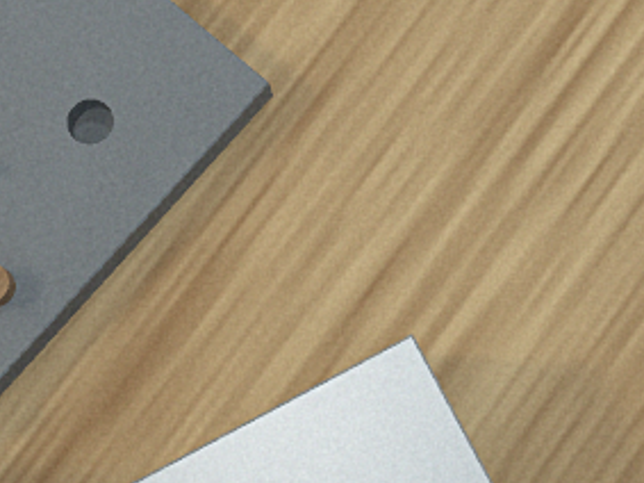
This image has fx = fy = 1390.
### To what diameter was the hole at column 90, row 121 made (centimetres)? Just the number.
1.3

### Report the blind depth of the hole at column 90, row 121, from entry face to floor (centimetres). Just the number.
0.8

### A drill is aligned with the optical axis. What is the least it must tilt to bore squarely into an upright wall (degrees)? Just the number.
78

